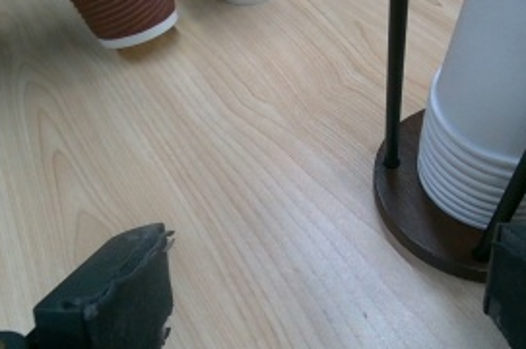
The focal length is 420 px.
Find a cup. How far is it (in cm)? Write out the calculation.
Location: (127, 16)
Edges: (84, 20), (175, 20)
Size in the image = 175 − 84 = 91 px
Actual size ≈ 6.1 cm
Distance = focal length × actual size / size in the image = 420 × 6.1 / 91 = 28.2 cm
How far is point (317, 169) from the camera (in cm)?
23.5
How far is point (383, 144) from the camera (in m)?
0.221
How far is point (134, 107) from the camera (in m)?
0.283
